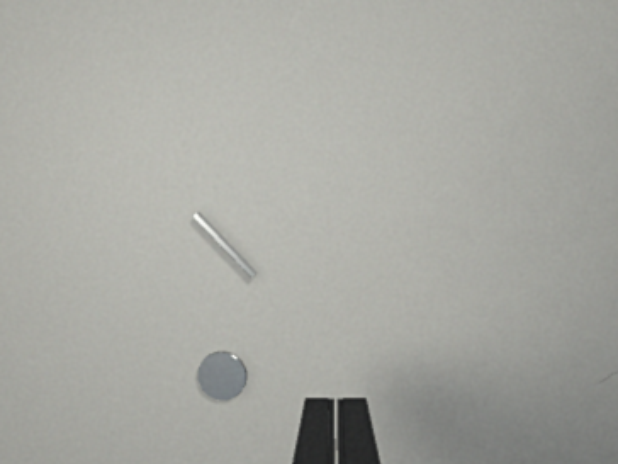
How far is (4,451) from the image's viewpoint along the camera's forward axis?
0.208 m

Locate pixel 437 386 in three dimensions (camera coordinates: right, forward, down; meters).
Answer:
(0.053, 0.186, 0.063)

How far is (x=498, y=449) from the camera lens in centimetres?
18.7

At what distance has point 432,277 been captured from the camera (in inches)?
7.14

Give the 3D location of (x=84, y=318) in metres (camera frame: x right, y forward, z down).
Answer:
(-0.095, 0.198, 0.037)

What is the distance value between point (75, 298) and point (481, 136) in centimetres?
17.9

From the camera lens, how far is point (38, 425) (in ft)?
0.674

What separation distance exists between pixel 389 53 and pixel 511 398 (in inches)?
5.73

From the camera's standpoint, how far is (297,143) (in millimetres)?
181

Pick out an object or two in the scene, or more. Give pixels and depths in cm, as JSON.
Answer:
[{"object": "coin", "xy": [221, 374], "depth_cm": 19.2}]

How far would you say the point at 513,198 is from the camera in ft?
0.574

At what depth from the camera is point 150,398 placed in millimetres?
199

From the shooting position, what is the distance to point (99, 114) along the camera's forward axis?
0.187 meters
